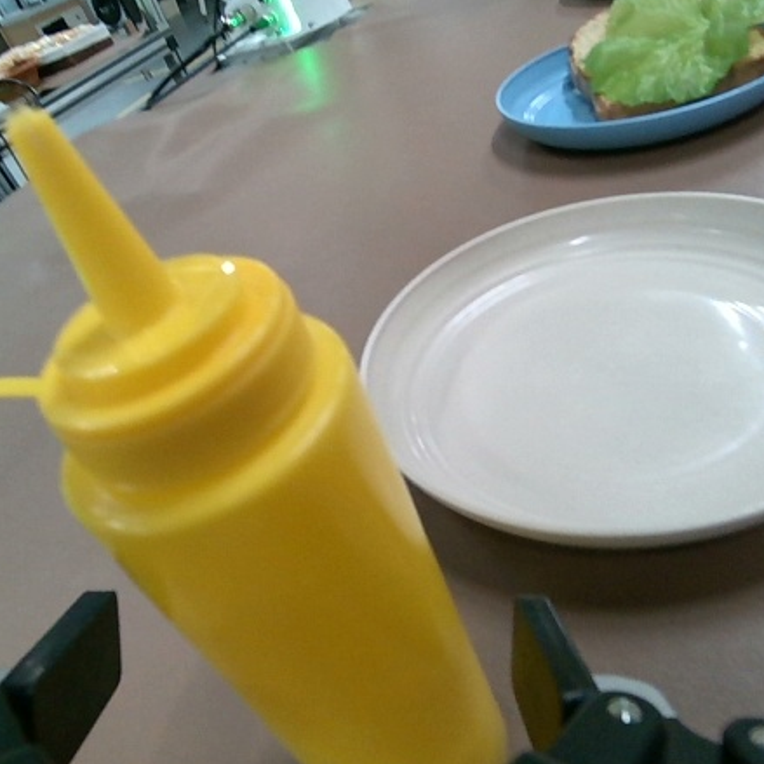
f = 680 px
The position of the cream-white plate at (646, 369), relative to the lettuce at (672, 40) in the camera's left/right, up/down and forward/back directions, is 0.09m left, 0.21m down and 0.17m back.
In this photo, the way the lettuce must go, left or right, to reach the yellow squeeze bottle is left.
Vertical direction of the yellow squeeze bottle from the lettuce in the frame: down
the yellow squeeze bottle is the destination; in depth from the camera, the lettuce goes closer
